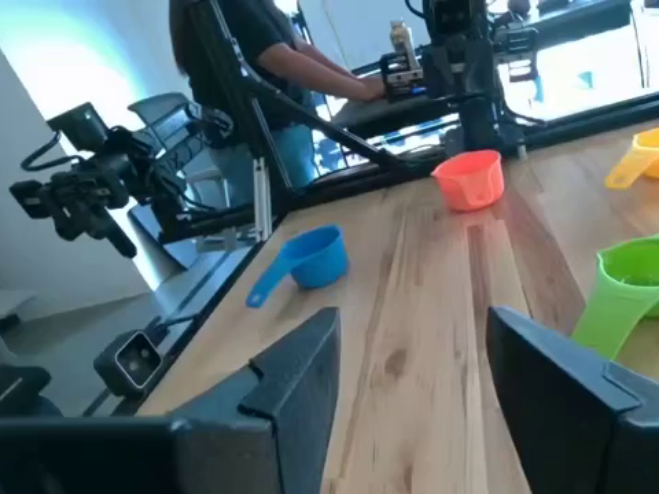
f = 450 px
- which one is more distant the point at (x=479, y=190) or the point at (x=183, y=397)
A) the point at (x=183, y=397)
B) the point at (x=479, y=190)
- B
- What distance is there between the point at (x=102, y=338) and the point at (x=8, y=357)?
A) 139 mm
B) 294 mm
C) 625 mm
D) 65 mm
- C
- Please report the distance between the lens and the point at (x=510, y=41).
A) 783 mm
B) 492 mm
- B
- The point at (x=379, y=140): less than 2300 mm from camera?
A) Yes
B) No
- A
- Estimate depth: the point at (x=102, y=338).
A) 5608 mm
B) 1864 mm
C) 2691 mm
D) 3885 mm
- C
